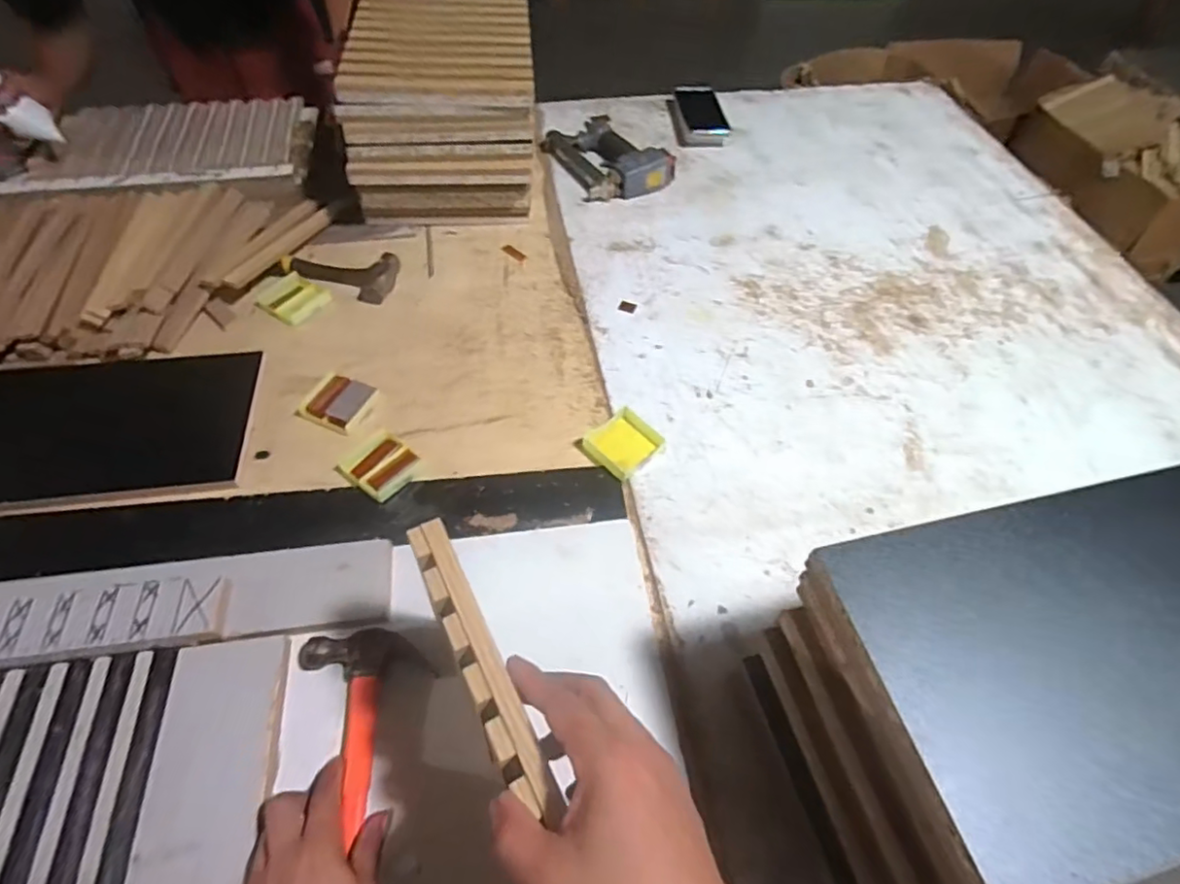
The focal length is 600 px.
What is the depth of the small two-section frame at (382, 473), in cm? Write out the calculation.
Edge pixels: (355, 487), (404, 441)
True size: about 6.9 cm
Size in the image = sqrt((404 - 355)^2 + (487 - 441)^2) = 67 px
Depth = focal length * true size / size in the image = 600 * 6.9 / 67 = 61.8 cm
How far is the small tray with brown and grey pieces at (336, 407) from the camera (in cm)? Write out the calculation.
Edge pixels: (309, 394), (364, 416)
True size: about 6.6 cm
Size in the image = sqrt((364 - 309)^2 + (416 - 394)^2) = 59 px
Depth = focal length * true size / size in the image = 600 * 6.6 / 59 = 67.1 cm
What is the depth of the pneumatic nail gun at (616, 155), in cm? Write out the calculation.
Edge pixels: (550, 129), (656, 192)
True size: about 19.3 cm
Size in the image = sqrt((656 - 550)^2 + (192 - 129)^2) = 123 px
Depth = focal length * true size / size in the image = 600 * 19.3 / 123 = 94.1 cm
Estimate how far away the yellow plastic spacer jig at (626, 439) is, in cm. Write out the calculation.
Edge pixels: (596, 464), (643, 421)
True size: about 7.0 cm
Size in the image = sqrt((643 - 596)^2 + (464 - 421)^2) = 64 px
Depth = focal length * true size / size in the image = 600 * 7.0 / 64 = 65.6 cm
